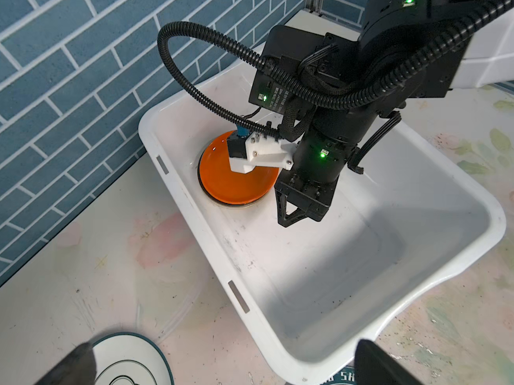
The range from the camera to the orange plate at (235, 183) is 50 centimeters.
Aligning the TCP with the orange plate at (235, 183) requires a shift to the right.
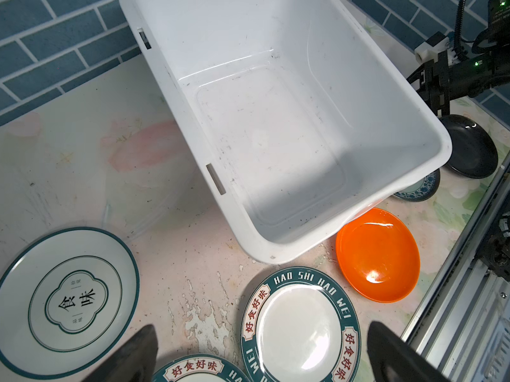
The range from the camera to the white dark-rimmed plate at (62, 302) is 30 centimeters.
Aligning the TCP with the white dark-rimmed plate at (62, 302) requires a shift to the left.
